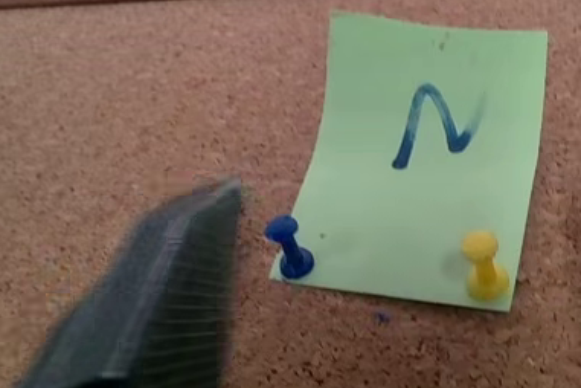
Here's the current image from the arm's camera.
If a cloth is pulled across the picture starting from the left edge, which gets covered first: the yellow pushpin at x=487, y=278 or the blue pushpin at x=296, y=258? the blue pushpin
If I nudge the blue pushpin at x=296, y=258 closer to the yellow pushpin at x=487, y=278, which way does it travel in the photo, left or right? right
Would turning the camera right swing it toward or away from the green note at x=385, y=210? toward
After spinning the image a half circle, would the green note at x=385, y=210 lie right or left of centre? left
